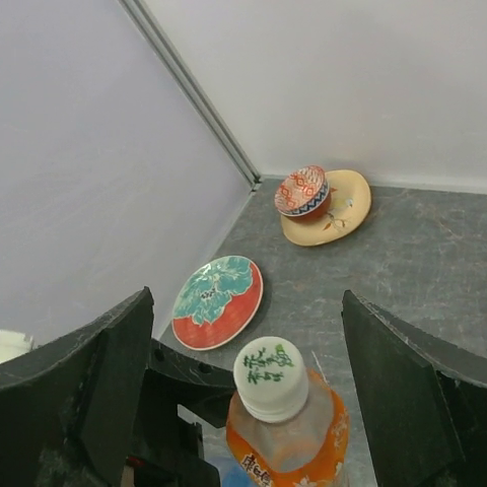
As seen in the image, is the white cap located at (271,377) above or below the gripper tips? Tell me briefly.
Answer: The white cap located at (271,377) appears below the gripper tips in the image.
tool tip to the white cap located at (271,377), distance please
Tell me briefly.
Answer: About 0.043 meters from the white cap located at (271,377).
